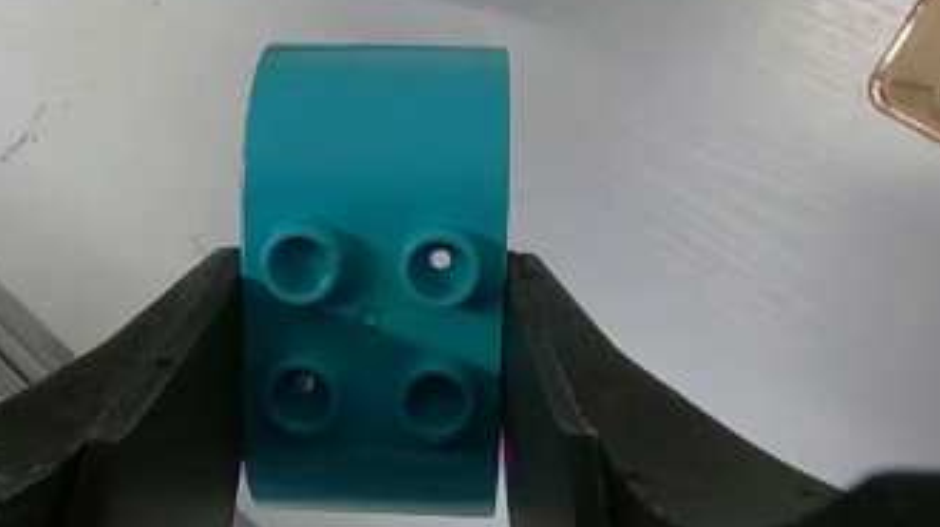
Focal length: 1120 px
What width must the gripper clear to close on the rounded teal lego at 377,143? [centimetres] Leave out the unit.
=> 3.0
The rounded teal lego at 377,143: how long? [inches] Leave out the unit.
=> 2.2
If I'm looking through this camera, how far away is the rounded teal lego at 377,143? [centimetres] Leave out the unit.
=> 13.1
